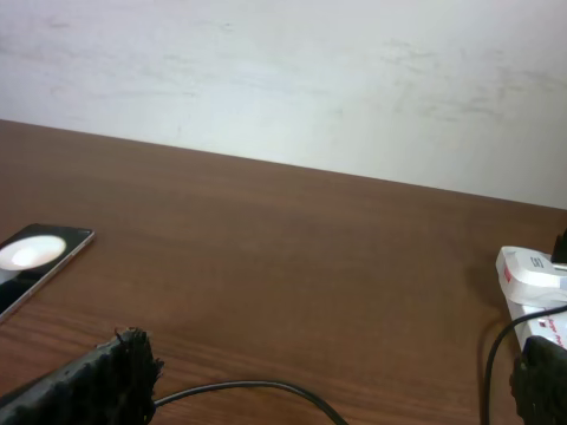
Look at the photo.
Relative to the gripper, the phone is on the left.
